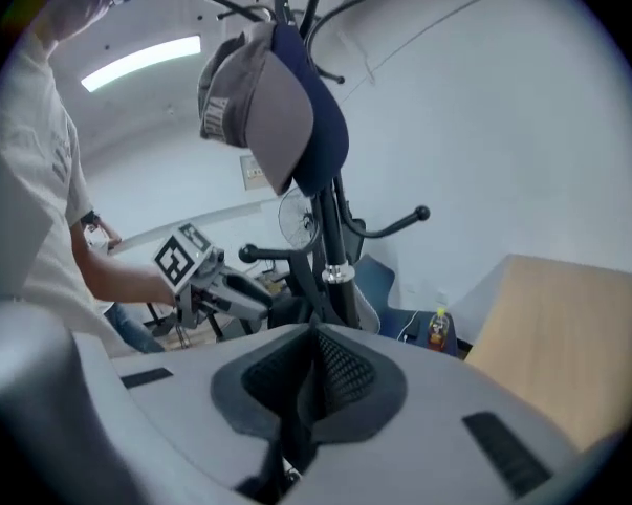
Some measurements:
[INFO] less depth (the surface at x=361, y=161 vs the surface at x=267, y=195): surface at x=361, y=161
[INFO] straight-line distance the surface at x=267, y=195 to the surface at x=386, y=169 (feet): 6
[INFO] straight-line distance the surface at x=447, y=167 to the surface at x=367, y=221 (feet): 3
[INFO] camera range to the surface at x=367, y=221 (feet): 5
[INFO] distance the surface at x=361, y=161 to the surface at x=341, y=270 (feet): 4
